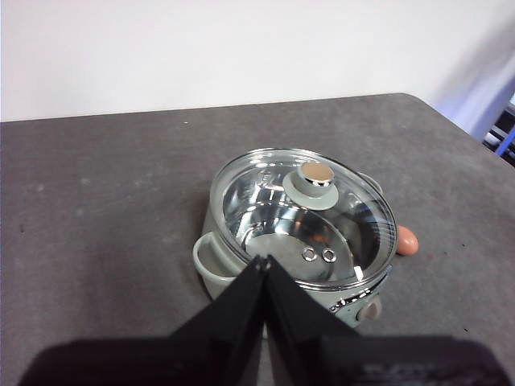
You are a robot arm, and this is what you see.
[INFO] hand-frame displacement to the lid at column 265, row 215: 0.004 metres right, then 0.152 metres down, then 0.390 metres forward
